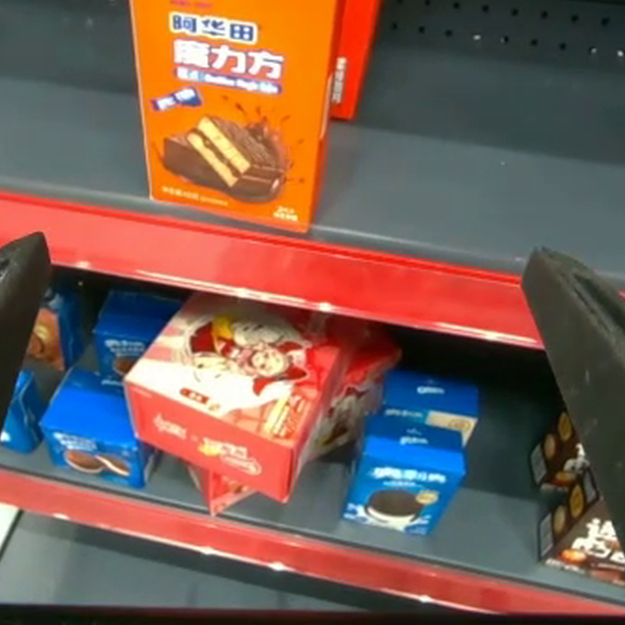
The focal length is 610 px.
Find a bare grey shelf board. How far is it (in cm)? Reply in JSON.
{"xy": [502, 156], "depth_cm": 43.1}
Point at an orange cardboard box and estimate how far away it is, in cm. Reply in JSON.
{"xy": [231, 8], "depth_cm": 27.6}
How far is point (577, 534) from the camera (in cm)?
59.8
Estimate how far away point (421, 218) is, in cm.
37.5
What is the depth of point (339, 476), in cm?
70.0
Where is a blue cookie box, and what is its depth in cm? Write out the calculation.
Position in the image: (410, 459)
Opposite edges: (355, 464), (457, 489)
Size in pixels = sqrt((457 - 355)^2 + (489 - 464)^2) = 105 px
Physical size: about 10.1 cm
Depth = focal length * physical size / size in pixels = 610 * 10.1 / 105 = 58.7 cm
